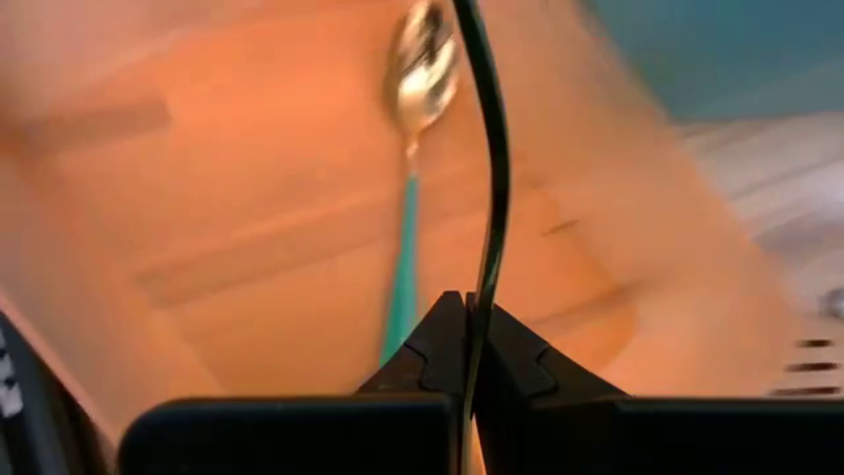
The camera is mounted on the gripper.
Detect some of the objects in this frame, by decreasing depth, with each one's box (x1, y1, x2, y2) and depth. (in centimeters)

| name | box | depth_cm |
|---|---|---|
| white slotted object | [682, 113, 844, 397] | 25.1 |
| gold spoon teal handle | [380, 173, 418, 365] | 17.6 |

